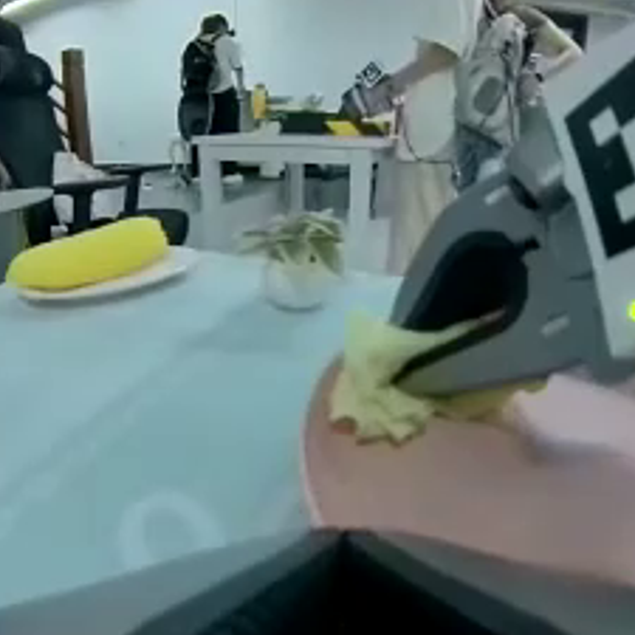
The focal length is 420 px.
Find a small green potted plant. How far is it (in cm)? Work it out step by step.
Location: (300, 249)
Endpoints: (282, 219), (323, 300)
Size in the image = √((323 − 282)² + (300 − 219)²) = 91 px
Real size ≈ 7.2 cm
Distance = focal length × real size ÷ size in the image = 420 × 7.2 ÷ 91 = 33.2 cm
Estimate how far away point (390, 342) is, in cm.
20.5
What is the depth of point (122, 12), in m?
3.793
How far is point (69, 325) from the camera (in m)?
0.313
